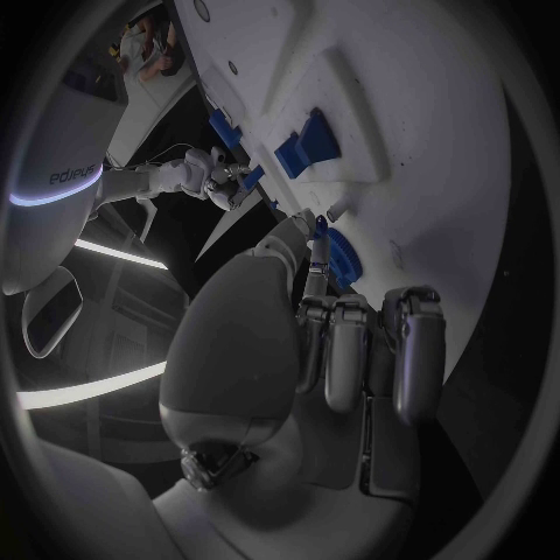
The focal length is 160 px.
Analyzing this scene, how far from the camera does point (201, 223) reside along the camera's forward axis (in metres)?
1.234

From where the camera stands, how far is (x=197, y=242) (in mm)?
1280

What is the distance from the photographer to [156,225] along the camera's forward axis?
1126 mm

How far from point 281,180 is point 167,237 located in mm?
1429

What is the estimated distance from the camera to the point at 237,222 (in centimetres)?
130.7

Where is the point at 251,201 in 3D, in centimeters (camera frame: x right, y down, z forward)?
(-25.4, -55.6, 127.2)

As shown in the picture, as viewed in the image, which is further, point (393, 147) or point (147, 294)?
point (147, 294)

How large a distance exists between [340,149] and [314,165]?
0.036 meters

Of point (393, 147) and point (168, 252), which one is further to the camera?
point (168, 252)

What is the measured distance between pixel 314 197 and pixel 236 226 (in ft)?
4.139

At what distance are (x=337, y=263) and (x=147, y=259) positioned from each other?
234.0cm

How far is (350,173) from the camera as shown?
7.3cm

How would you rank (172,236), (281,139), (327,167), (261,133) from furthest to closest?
1. (172,236)
2. (261,133)
3. (281,139)
4. (327,167)

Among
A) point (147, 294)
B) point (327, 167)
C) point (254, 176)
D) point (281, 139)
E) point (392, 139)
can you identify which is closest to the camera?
point (392, 139)

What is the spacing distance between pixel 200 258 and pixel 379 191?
4.914 ft

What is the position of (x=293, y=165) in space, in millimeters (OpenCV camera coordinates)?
(9, -67, 100)

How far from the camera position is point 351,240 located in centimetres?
14.4

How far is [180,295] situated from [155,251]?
1822mm

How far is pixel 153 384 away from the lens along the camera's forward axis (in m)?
1.443

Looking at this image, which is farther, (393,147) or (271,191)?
(271,191)

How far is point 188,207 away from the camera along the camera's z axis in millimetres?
1156

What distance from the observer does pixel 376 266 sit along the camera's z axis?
0.126 meters

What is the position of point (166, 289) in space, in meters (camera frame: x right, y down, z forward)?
(-2.073, 0.110, 2.414)
